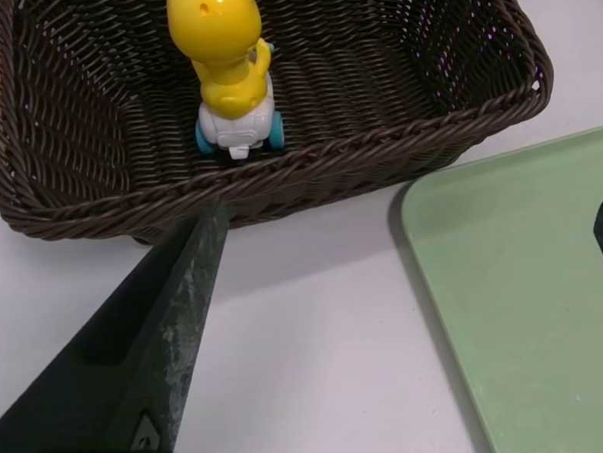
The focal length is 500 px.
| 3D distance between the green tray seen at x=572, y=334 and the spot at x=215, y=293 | 8.9 inches |
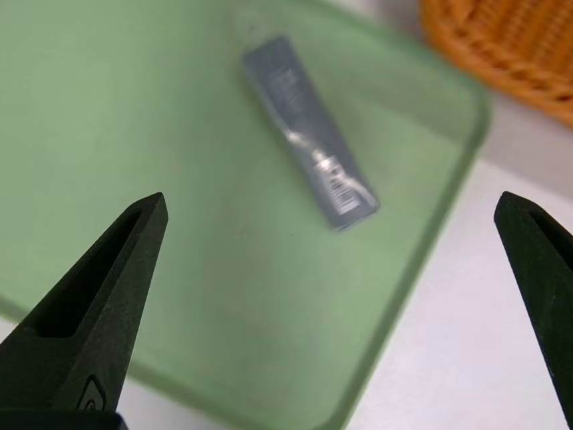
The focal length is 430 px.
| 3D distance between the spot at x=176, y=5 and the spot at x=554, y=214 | 11.1 inches |
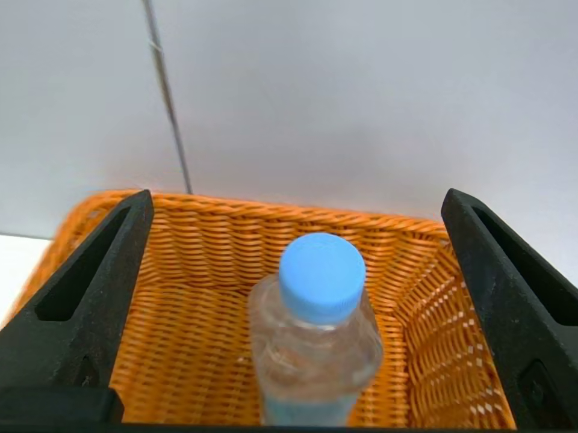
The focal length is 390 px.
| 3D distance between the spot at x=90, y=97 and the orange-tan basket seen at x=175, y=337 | 7.4 inches |
